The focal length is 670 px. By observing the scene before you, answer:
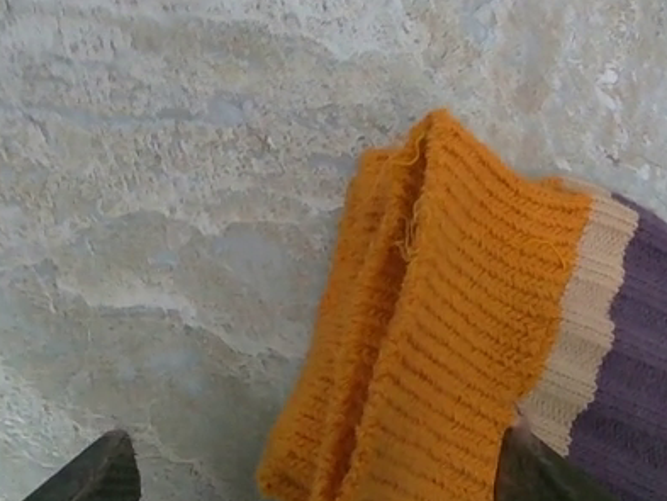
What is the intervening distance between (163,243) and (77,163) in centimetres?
2.4

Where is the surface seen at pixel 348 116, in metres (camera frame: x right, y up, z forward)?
(0.003, 0.029, 0.144)

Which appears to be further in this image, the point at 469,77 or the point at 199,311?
the point at 469,77

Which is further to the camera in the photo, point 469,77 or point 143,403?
point 469,77

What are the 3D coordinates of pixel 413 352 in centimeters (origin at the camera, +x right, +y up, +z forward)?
(1.3, -1.6, 10.8)

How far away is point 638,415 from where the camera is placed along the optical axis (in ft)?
0.434

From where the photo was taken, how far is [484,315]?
12.7 cm

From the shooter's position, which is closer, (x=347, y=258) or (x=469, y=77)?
(x=347, y=258)

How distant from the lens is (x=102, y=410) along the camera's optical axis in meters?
0.124

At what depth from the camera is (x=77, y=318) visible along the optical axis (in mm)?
126

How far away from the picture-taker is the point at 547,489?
7.7 cm

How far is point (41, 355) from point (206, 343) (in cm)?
3.1

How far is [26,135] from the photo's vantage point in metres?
0.131

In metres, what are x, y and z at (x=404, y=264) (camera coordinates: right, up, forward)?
(0.012, -0.002, 0.116)

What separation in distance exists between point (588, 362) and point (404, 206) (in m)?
0.049

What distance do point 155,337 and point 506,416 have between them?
0.226ft

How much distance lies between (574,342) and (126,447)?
8.5cm

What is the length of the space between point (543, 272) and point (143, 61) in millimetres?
93

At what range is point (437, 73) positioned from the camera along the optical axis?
0.151 m

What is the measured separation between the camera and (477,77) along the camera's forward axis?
0.500ft

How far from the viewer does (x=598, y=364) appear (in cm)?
13.2
